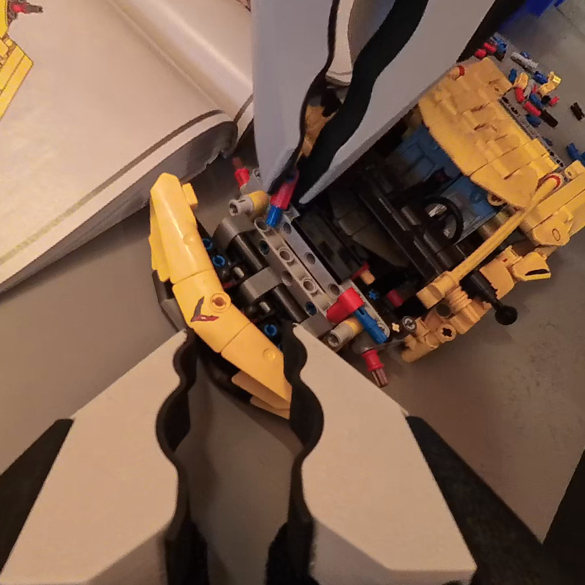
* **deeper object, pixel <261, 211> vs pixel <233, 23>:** Pixel <233, 23>.
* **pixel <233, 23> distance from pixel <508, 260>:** 16.8 centimetres.
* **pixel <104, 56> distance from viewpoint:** 18.4 centimetres.
